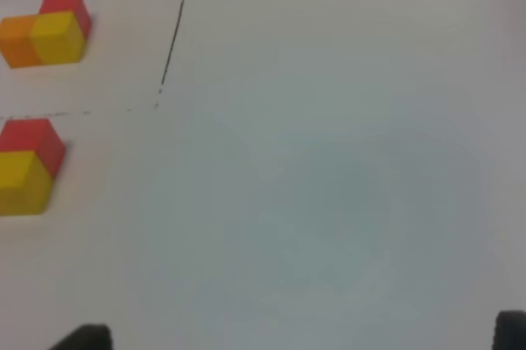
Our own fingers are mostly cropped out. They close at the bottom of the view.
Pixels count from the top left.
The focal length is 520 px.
how far from the yellow cube @ (26, 182) are the gripper tips right now
Use centimeters. Digits only.
Answer:
37.3
